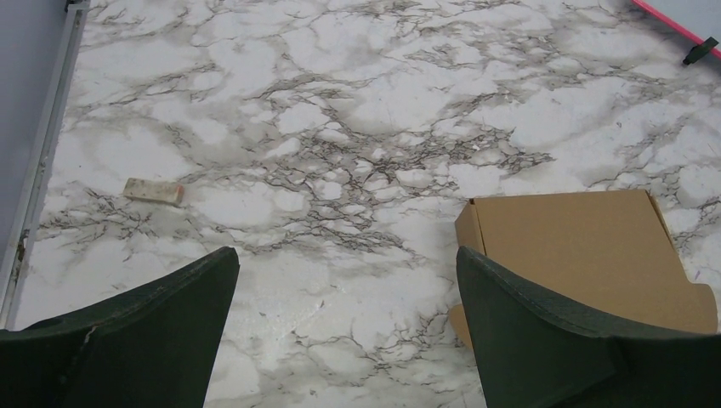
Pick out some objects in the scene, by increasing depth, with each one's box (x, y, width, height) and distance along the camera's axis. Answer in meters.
- brown cardboard box: [456, 190, 262, 143]; 0.320 m
- small beige block: [122, 178, 62, 28]; 0.370 m
- black clip: [683, 37, 36, 28]; 0.460 m

